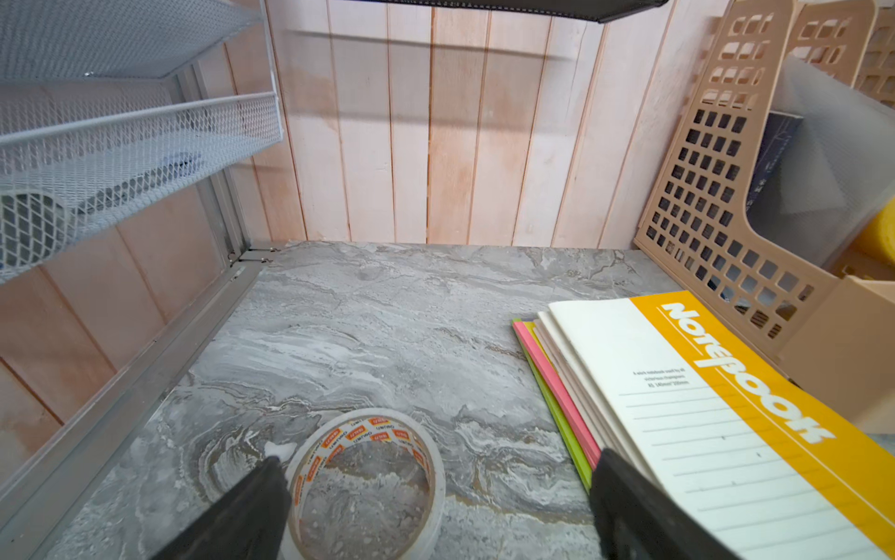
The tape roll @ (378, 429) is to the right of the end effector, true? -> no
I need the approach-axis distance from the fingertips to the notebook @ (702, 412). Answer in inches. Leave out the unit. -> 3.3
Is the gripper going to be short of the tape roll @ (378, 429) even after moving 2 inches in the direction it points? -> yes
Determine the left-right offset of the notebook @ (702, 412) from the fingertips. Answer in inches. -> 6.7 to the right
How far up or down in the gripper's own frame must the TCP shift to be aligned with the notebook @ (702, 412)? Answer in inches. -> 2.8 down
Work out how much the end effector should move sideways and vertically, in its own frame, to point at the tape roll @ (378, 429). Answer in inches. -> 1.6 to the left, 3.6 down
